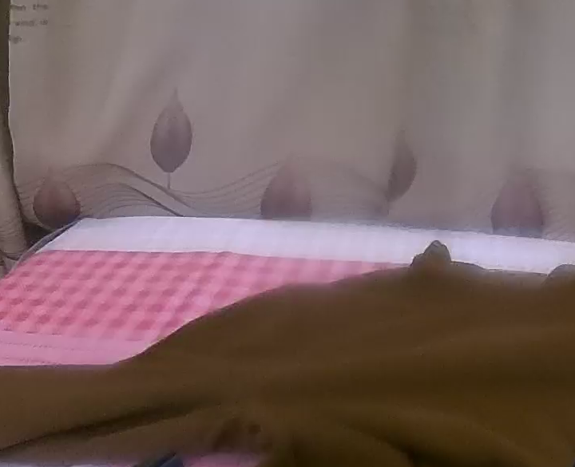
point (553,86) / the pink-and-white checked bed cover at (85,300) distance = 48.4 centimeters
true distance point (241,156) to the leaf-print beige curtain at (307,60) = 12.9 centimeters
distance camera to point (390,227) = 63.3 centimeters
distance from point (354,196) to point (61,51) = 35.9 centimeters
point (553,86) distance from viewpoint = 54.3 centimeters
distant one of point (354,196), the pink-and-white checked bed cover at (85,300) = Point (354,196)
